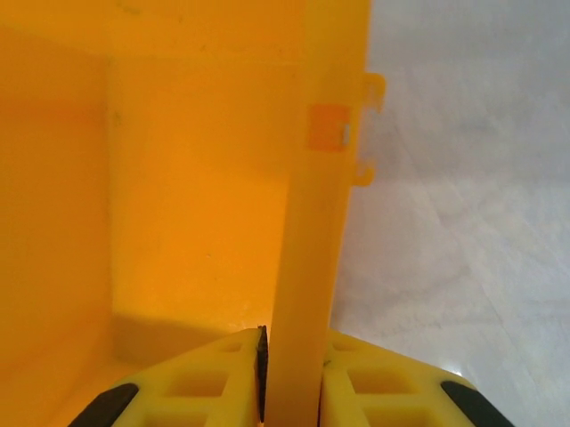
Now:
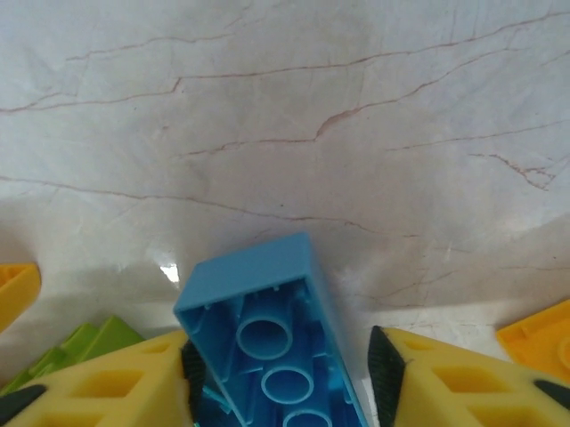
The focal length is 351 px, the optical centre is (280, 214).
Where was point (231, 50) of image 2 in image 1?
out of view
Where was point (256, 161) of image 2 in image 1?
out of view
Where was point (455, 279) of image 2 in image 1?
out of view
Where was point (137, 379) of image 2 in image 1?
on the gripper
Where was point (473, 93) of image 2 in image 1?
out of view
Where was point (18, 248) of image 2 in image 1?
out of view
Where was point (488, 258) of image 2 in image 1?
out of view
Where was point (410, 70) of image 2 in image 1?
out of view
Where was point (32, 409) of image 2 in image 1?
on the gripper
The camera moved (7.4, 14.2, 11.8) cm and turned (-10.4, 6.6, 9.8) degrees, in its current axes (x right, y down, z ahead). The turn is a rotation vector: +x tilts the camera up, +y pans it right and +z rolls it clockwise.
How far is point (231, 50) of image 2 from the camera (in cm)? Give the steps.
Same point in image 1: out of view, so can't triangulate
Depth ~ 7.6 cm
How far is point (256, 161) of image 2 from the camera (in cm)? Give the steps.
Same point in image 1: out of view, so can't triangulate
Depth ~ 8.6 cm
